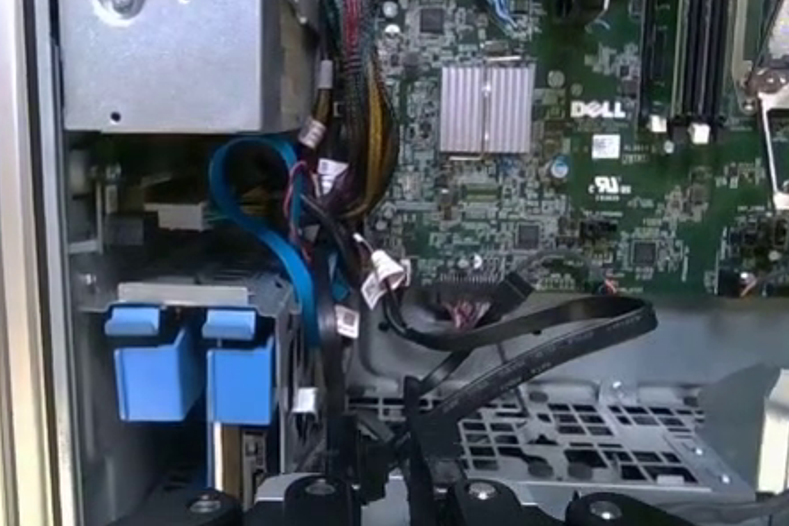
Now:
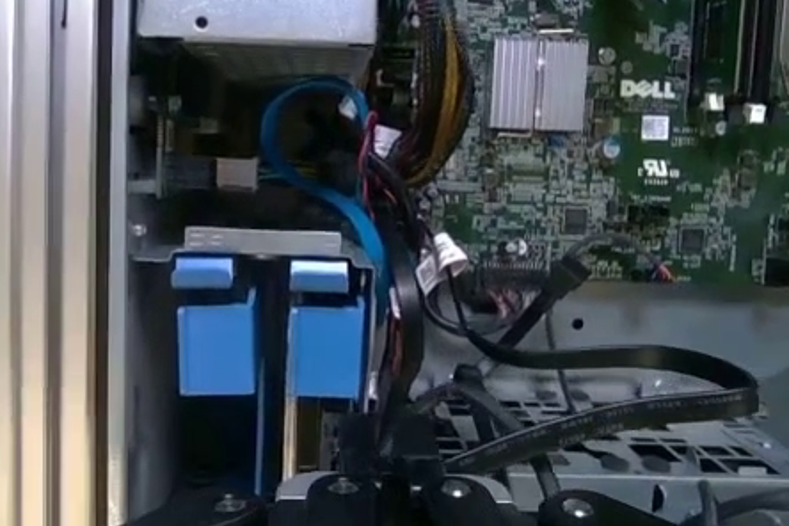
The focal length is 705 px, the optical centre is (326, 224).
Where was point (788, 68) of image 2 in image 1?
[740, 84]
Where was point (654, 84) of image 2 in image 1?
[604, 104]
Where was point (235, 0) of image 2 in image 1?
[143, 97]
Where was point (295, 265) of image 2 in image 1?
[211, 314]
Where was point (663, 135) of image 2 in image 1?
[614, 154]
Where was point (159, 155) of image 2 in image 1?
[99, 217]
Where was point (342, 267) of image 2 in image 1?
[249, 316]
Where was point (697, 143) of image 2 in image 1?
[648, 160]
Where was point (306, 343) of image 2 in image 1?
[221, 380]
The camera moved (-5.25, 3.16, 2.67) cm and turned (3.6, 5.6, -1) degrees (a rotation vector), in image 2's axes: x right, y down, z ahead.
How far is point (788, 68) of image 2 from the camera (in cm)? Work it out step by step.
In image 1: (740, 84)
Lens distortion: small
Corrected for the turn = (740, 84) rotated by (-3.6, -5.6, 1) degrees = (650, 142)
Parallax in x = 650 - 788 = -138 px
Pixels from centre = 650 - 326 = 324 px
Depth = (focal length · move right - pixels from centre · move ahead) / parallax = (705 · (-5.25) - 324 · 2.67) / (-138) = (-3701.25 - 865.08) / (-138) = -4566.33 / (-138) = 33.1 cm
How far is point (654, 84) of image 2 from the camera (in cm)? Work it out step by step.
In image 1: (604, 104)
Lens distortion: small
Corrected for the turn = (604, 104) rotated by (-3.6, -5.6, 1) degrees = (527, 156)
Parallax in x = 527 - 654 = -127 px
Pixels from centre = 527 - 326 = 201 px
Depth = (focal length · move right - pixels from centre · move ahead) / parallax = (705 · (-5.25) - 201 · 2.67) / (-127) = (-3701.25 - 536.67) / (-127) = -4237.92 / (-127) = 33.4 cm
